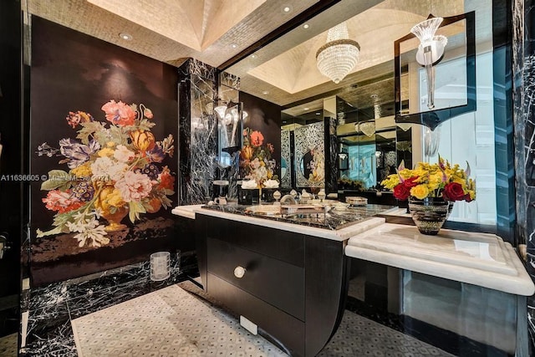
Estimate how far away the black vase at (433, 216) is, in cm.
114.8
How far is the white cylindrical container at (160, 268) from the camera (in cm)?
260.5
